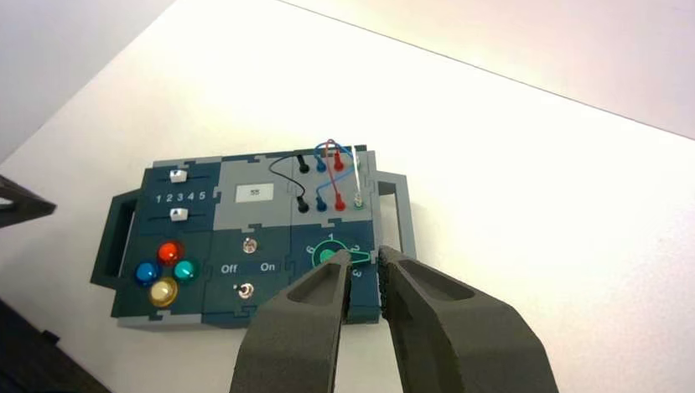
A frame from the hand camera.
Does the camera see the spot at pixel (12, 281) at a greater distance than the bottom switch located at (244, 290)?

Yes.

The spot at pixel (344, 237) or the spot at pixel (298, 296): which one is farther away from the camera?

The spot at pixel (344, 237).

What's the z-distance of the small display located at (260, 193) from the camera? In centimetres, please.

45.9 cm.

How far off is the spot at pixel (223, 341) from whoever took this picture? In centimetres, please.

46.9 cm.

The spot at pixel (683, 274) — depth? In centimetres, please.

47.2 cm.

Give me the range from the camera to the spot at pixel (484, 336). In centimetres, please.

7.3 cm.

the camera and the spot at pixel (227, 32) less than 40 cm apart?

No.

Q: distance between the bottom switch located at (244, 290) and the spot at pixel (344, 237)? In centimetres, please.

12.9 cm.

